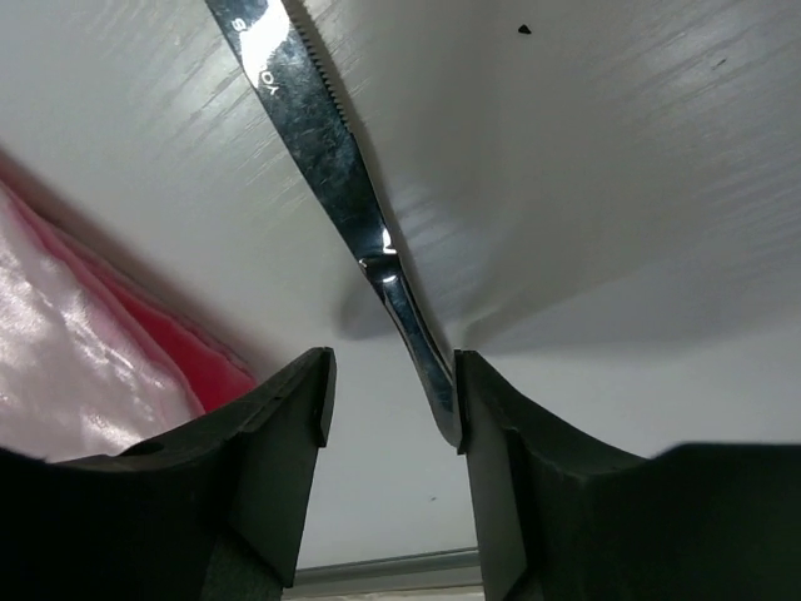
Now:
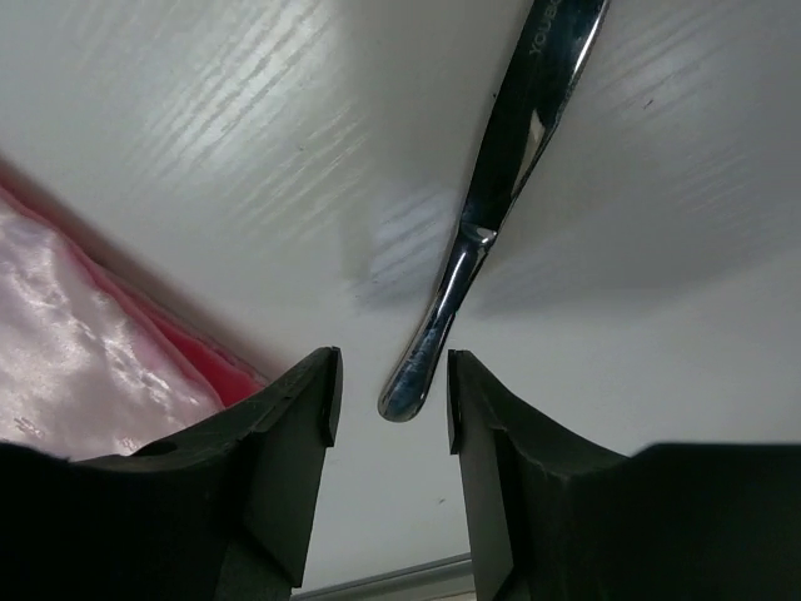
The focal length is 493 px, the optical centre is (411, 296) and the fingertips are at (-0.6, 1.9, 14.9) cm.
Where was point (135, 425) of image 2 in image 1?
[102, 401]
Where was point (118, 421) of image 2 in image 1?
[85, 396]
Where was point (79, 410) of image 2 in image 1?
[45, 380]
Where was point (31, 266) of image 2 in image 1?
out of view
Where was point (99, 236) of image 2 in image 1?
[49, 191]
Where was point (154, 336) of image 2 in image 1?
[113, 309]
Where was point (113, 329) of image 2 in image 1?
[67, 299]
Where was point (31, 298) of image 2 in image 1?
out of view
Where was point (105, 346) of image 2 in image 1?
[63, 316]
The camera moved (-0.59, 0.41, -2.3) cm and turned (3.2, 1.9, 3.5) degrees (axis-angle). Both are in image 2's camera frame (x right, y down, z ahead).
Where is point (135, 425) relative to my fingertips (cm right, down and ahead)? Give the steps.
In image 1: (102, 401)
Lens distortion: small
Without the rotation = (102, 401) rotated by (-3.2, -1.9, -3.5) degrees = (82, 453)
Parallax in x = 82 - 135 = -53 px
Pixels from centre = 82 - 411 = -329 px
Depth = (focal length * move right - pixels from centre * move ahead) / parallax = (493 * (-0.59) - (-329) * (-2.3)) / (-53) = (-290.87 - 756.7) / (-53) = -1047.57 / (-53) = 19.8 cm
Right of the camera = (x - centre x) * depth / focal length = (135 - 411) * 19.8 / 493 = -11.1 cm
Down from the camera = (y - centre y) * depth / focal length = (425 - 296) * 19.8 / 493 = 5.2 cm
From the fingertips = (right, down, depth) - fingertips = (-11.1, 5.2, 19.8) - (-0.6, 1.9, 14.9) = (-10.5, 3.3, 4.9) cm
Would closing now pinch that exact spot? no
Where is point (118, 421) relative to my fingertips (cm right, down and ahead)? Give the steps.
In image 1: (85, 396)
Lens distortion: small
Without the rotation = (85, 396) rotated by (-3.2, -1.9, -3.5) degrees = (64, 449)
Parallax in x = 64 - 118 = -54 px
Pixels from centre = 64 - 411 = -347 px
Depth = (focal length * move right - pixels from centre * move ahead) / parallax = (493 * (-0.59) - (-347) * (-2.3)) / (-54) = (-290.87 - 798.1) / (-54) = -1088.97 / (-54) = 20.2 cm
Right of the camera: about -12.2 cm
Down from the camera: about 5.2 cm
From the fingertips = (right, down, depth) - fingertips = (-12.2, 5.2, 20.2) - (-0.6, 1.9, 14.9) = (-11.6, 3.3, 5.3) cm
Would closing now pinch that exact spot? no
